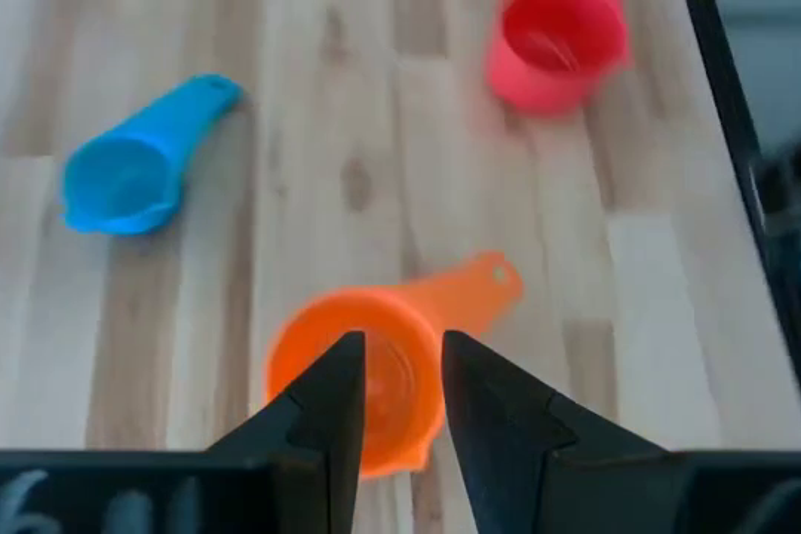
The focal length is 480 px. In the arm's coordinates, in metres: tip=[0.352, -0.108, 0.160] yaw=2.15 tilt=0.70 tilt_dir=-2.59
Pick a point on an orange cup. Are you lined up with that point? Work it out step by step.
Orange cup: at (395, 383)
Where the gripper would land, going straight down: (382, 402)
Offset right in the image: about 0.006 m
Offset up in the image: about 0.009 m
Image right, in the arm's axes = (cos(yaw), sin(yaw)) = (cos(2.15), sin(2.15)) = (-0.547, 0.837)
Image up, in the arm's axes = (-sin(yaw), cos(yaw)) = (-0.837, -0.547)
Move = offset right * image right + offset up * image up = 0.006 * (-0.547, 0.837) + 0.009 * (-0.837, -0.547) = (-0.011, 0.000) m
New position = tip + move = (0.352, -0.108) + (-0.011, 0.000) = (0.341, -0.108) m
Length of the move = sqrt((-0.011)^2 + 0.000^2) = 0.011 m
Lined up (within 0.02 m)? 0.011 < 0.02, so yes
